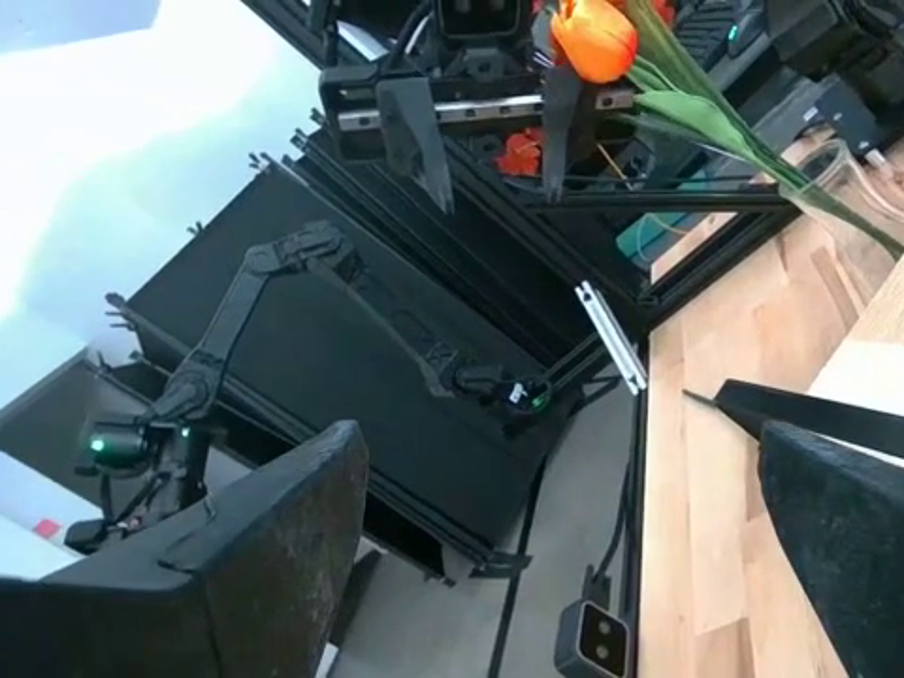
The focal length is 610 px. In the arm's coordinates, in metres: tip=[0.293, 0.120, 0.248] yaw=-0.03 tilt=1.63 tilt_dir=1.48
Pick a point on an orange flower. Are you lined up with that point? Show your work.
Orange flower: at (594, 34)
Going straight down, the gripper lands: below the picture
Offset right in the picture ≈ 0.104 m
Offset up in the picture ≈ 0.236 m
Picture right, in the arm's axes = (cos(yaw), sin(yaw)) = (cos(-0.03), sin(-0.03)) = (1.000, -0.030)
Picture up, in the arm's axes = (-sin(yaw), cos(yaw)) = (0.030, 1.000)
Move = offset right × picture right + offset up × picture up = 0.104 × (1.000, -0.030) + 0.236 × (0.030, 1.000) = (0.111, 0.233) m
Goal = tip + move = (0.293, 0.120) + (0.111, 0.233) = (0.404, 0.353) m
Length of the move = √(0.111² + 0.233²) = 0.258 m
Lined up (within 0.02 m)? 0.258 ≥ 0.02, so no
